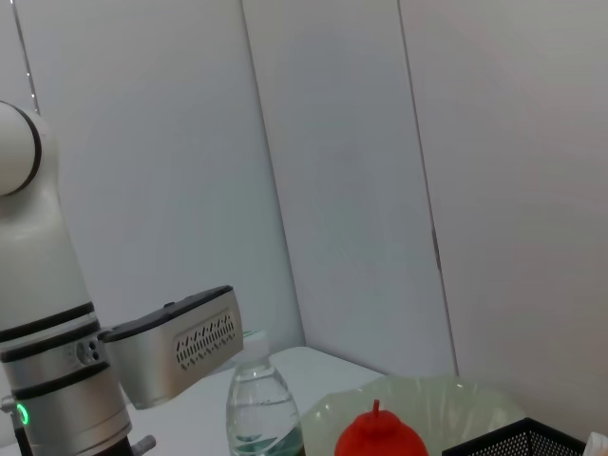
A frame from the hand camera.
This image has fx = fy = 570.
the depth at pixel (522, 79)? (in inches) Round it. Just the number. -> 20
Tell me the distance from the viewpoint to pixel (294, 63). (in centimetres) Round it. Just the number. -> 85
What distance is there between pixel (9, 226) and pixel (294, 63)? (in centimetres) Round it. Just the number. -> 58
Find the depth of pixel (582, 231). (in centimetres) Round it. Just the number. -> 49
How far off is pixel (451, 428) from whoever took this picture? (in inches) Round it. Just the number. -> 23
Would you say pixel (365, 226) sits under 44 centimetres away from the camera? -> No.
